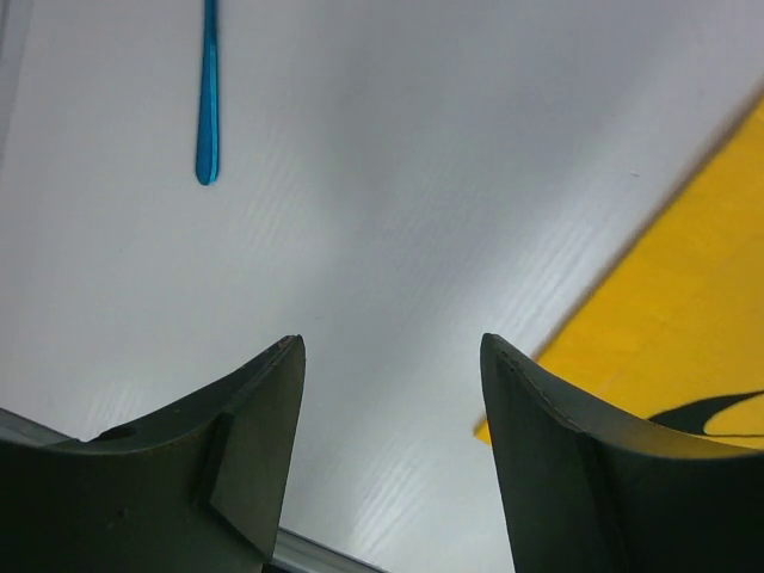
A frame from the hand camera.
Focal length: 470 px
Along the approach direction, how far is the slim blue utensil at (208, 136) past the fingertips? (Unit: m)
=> approximately 0.111 m
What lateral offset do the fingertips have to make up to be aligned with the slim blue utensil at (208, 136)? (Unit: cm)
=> 8.6 cm to the left
